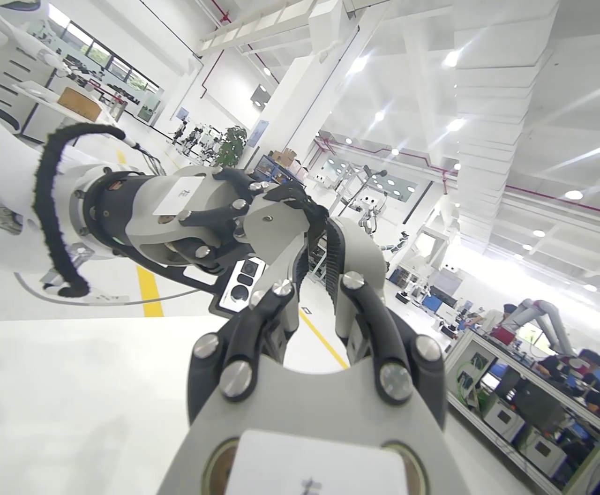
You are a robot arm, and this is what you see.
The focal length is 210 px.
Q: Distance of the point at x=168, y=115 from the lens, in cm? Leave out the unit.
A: 706.4
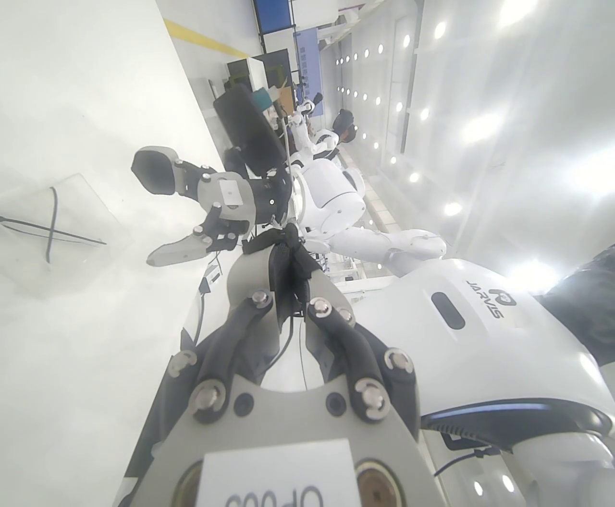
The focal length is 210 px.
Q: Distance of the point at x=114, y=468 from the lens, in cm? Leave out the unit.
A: 25.3
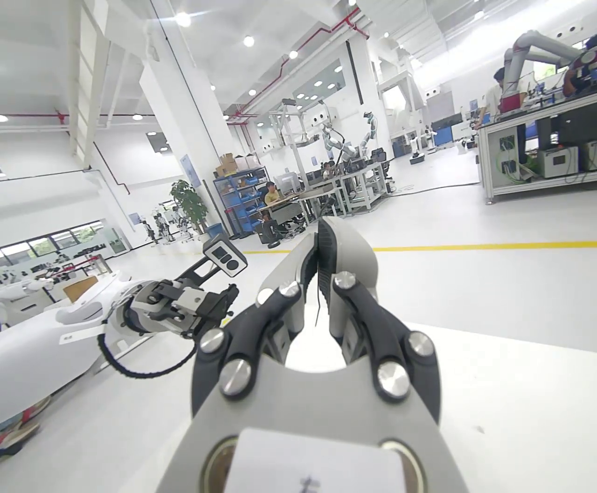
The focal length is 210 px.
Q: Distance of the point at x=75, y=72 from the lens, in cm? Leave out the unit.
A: 492.5
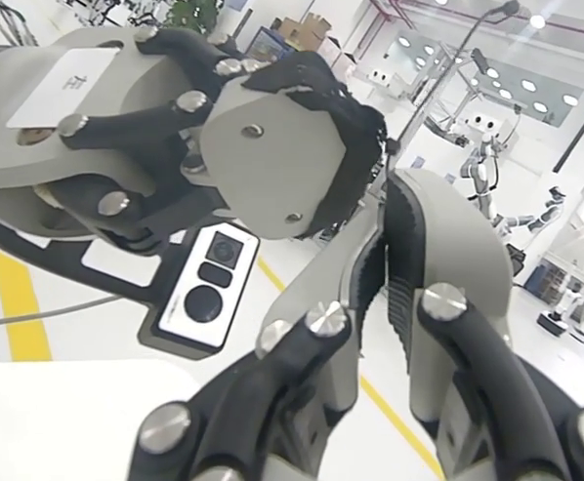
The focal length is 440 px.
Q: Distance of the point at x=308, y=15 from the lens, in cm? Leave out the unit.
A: 513.1
